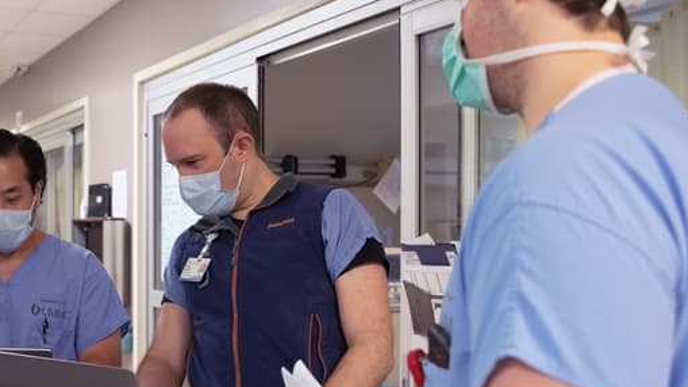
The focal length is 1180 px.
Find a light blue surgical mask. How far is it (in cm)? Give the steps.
Pixel: (476, 68)
Opposite edges: (444, 68), (644, 0)
Apparent size = √((644 − 444)² + (68 − 0)²) = 211 px
Actual size ≈ 24.2 cm
Depth = focal length × actual size ÷ apparent size = 1180 × 24.2 ÷ 211 = 135.3 cm
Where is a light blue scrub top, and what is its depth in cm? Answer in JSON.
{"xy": [18, 303], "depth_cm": 238.3}
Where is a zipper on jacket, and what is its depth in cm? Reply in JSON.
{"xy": [234, 328], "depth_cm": 206.6}
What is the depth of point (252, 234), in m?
2.102
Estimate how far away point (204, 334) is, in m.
2.125
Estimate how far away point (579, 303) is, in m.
1.098
